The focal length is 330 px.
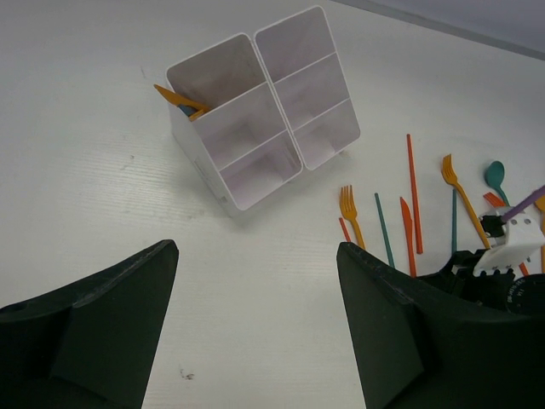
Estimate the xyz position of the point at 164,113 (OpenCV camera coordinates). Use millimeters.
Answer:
(-134, -123, 426)

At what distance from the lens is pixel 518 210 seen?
0.338 m

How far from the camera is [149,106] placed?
1.387 feet

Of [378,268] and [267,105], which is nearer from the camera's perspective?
[378,268]

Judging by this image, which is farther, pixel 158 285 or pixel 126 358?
pixel 158 285

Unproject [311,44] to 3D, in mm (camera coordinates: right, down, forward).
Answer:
(50, -196, 394)

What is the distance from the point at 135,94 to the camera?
421 mm

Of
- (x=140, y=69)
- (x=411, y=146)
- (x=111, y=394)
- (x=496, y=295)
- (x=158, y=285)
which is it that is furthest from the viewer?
(x=411, y=146)

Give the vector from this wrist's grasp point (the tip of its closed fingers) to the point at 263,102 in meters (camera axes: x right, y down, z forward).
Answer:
(-0.001, -0.136, 0.222)

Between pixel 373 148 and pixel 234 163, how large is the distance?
0.248 meters

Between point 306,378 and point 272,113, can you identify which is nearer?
point 272,113

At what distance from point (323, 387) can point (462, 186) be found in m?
0.377

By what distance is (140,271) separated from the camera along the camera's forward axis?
0.360 feet

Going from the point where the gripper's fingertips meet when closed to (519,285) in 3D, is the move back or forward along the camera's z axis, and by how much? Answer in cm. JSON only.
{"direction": "forward", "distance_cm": 14.2}

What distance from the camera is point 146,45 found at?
1.429ft

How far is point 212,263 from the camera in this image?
41.0 centimetres

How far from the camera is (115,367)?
9.3 cm

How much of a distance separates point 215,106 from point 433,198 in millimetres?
354

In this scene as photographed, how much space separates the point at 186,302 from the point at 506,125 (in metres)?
0.610

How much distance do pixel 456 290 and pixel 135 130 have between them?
0.422 metres

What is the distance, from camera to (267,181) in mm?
442

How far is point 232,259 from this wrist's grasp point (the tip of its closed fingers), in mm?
275

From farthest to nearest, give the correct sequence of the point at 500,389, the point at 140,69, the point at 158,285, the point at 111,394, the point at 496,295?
the point at 140,69
the point at 496,295
the point at 158,285
the point at 111,394
the point at 500,389

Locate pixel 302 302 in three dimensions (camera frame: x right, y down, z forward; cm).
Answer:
(4.3, 12.0, 43.1)

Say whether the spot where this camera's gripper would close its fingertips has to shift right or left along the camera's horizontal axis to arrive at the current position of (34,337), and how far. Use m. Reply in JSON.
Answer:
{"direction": "left", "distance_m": 0.038}

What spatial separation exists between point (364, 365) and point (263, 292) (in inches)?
12.47

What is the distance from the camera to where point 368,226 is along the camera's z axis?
476mm
